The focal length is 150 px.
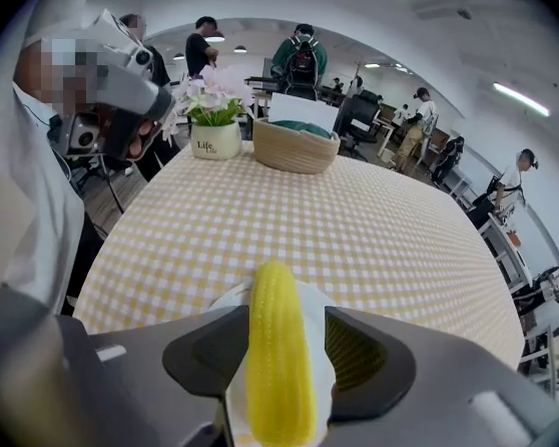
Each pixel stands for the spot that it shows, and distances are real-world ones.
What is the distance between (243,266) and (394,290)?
0.212 metres

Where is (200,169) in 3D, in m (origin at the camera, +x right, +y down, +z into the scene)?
(-0.171, -0.117, 0.303)

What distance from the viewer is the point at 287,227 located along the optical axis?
0.739ft

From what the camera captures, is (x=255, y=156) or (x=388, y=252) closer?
(x=388, y=252)

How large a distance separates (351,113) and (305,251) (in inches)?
113.01

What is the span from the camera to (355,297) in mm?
163

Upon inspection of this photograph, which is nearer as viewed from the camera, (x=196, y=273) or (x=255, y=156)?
(x=196, y=273)

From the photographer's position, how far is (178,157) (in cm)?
33.4

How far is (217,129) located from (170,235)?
242 mm

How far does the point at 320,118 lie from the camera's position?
31.7cm

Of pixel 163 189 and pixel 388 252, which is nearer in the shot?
pixel 388 252

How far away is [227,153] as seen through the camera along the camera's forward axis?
1.090 feet

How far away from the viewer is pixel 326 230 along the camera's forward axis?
0.759ft

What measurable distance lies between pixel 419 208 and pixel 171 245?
0.579 metres

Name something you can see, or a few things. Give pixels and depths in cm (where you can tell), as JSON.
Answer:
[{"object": "yellow corn cob", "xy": [278, 363]}, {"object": "woven basket", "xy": [296, 142], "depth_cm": 28.6}, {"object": "small white plate", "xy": [311, 297], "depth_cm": 15.6}]

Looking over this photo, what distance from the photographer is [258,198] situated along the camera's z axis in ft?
0.849

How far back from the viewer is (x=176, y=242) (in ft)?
0.597

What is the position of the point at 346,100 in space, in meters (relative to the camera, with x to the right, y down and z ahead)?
(1.172, -2.236, 2.178)
